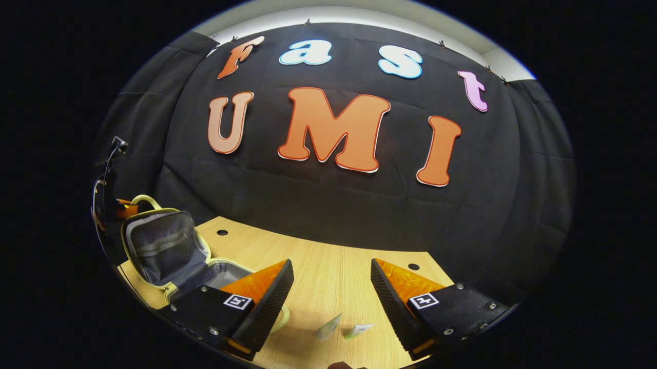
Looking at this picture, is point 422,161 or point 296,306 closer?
point 296,306

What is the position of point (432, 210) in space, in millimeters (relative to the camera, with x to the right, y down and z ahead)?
(391, 93, 556)

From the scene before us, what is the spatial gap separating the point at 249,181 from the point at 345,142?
1.326 ft

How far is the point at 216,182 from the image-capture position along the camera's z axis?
61.8cm

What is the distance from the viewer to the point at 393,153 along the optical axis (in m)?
0.508

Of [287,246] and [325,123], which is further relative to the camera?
[287,246]

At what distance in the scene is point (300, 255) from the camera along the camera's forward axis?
1.800 ft

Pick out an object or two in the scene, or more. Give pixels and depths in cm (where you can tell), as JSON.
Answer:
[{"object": "small pale yellow suitcase", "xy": [159, 246]}, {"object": "wooden table", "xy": [328, 261], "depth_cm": 54.2}]

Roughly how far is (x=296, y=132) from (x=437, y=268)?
0.821 metres

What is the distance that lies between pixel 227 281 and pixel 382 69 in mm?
925

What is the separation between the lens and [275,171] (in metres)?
0.571

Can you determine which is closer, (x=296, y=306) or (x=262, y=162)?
(x=296, y=306)

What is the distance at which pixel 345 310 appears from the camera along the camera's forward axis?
32.0 cm

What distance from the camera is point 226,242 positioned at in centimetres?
51.2

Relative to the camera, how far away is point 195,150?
577mm

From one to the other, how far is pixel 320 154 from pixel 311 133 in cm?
8.4

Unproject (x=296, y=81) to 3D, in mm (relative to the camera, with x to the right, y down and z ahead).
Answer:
(-129, -446, 466)

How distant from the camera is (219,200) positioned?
2.121ft
